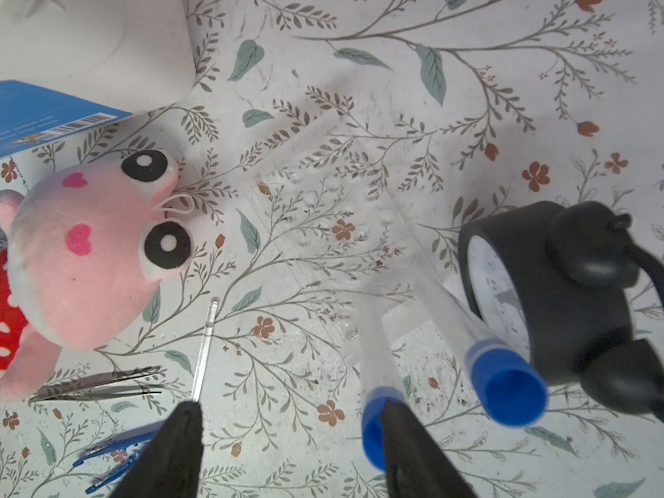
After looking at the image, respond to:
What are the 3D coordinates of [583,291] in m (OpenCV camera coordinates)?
(0.106, 0.016, 0.171)

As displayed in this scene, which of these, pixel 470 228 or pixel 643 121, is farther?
pixel 643 121

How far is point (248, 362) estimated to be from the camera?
0.278 metres

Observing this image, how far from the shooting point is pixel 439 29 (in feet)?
0.783

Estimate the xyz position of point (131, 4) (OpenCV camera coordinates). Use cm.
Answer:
(-9.4, -10.8, 15.3)

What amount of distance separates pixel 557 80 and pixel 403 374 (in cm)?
20.6

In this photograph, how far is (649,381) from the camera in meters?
0.164

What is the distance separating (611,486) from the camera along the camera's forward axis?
27.3 cm

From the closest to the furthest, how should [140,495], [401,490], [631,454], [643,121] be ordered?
1. [140,495]
2. [401,490]
3. [643,121]
4. [631,454]

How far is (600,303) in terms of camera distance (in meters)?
0.171

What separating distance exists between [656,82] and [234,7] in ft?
0.898

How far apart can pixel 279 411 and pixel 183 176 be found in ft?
0.593

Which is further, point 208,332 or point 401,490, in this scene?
point 208,332

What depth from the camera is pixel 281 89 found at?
24.9 centimetres

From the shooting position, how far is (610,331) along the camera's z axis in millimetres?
172

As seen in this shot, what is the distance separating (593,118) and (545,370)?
0.155 m

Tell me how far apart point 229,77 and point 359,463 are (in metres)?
0.280

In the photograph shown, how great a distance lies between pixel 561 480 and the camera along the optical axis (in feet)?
0.902

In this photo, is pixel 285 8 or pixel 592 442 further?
pixel 592 442

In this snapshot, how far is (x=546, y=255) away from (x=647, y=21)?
17.1cm

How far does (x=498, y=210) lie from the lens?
0.826ft

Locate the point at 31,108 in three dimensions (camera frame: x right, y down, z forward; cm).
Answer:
(-16.7, -7.3, 17.9)

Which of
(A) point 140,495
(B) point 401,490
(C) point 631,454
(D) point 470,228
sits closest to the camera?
(A) point 140,495
